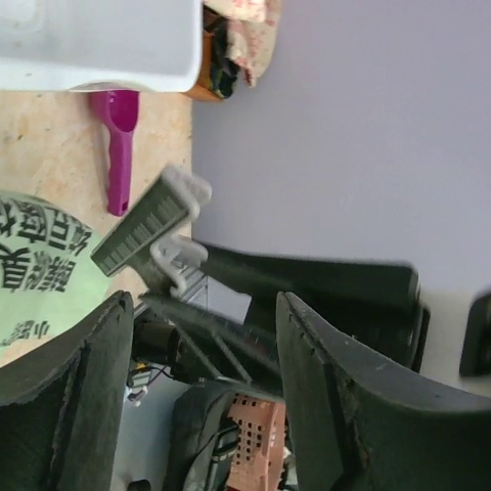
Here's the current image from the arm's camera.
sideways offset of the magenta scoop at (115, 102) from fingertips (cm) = left by 11
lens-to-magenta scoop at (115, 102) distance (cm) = 52
